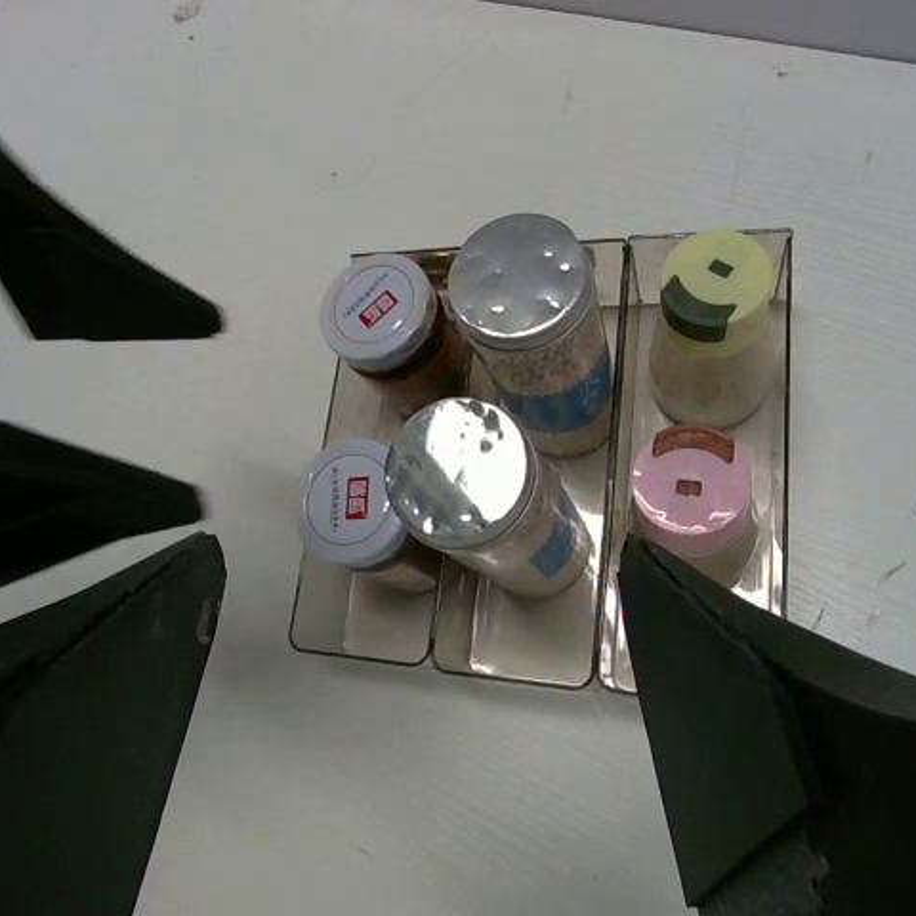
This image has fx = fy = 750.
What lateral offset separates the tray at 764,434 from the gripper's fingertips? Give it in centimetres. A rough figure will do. Right 17 cm.
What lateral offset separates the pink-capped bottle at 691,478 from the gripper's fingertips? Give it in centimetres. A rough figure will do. Right 10 cm.
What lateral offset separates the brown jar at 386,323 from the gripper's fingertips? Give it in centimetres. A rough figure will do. Left 3 cm.
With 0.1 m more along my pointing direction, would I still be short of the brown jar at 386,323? Yes.
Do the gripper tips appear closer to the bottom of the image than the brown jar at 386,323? Yes.
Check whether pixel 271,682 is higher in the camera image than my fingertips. No.
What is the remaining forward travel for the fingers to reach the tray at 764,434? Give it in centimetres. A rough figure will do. 19 cm.
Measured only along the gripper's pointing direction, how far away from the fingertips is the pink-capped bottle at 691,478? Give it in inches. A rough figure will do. 4 in.
